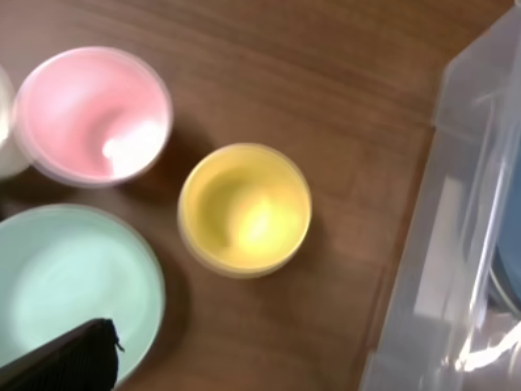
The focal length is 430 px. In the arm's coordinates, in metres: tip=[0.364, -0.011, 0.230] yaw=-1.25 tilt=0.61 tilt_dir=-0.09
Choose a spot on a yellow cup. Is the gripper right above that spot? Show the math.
Yellow cup: pixel (246, 196)
Going straight down, the gripper lands at: (247, 271)
Error right in the image ~ 0.005 m
Error up in the image ~ 0.050 m
Image right, in the arm's axes = (cos(yaw), sin(yaw)) = (cos(-1.25), sin(-1.25)) = (0.315, -0.949)
Image up, in the arm's axes = (-sin(yaw), cos(yaw)) = (0.949, 0.315)
Move = error right * image right + error up * image up = 0.005 * (0.315, -0.949) + 0.050 * (0.949, 0.315) = (0.049, 0.011) m
New position = tip + move = (0.364, -0.011) + (0.049, 0.011) = (0.413, 0.000) m
Distance to move = sqrt(0.049**2 + 0.011**2) = 0.050 m
Lined up (within 0.02 m)? 0.050 >= 0.02, so no
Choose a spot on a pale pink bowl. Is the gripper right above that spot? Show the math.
Pale pink bowl: pixel (93, 101)
Going straight down, the gripper lands at: (247, 271)
Error right in the image ~ -0.101 m
Error up in the image ~ 0.111 m
Image right, in the arm's axes = (cos(yaw), sin(yaw)) = (cos(-1.25), sin(-1.25)) = (0.315, -0.949)
Image up, in the arm's axes = (-sin(yaw), cos(yaw)) = (0.949, 0.315)
Move = error right * image right + error up * image up = -0.101 * (0.315, -0.949) + 0.111 * (0.949, 0.315) = (0.074, 0.131) m
New position = tip + move = (0.364, -0.011) + (0.074, 0.131) = (0.438, 0.120) m
Distance to move = sqrt(0.074**2 + 0.131**2) = 0.150 m
Lined up (within 0.02 m)? 0.150 >= 0.02, so no
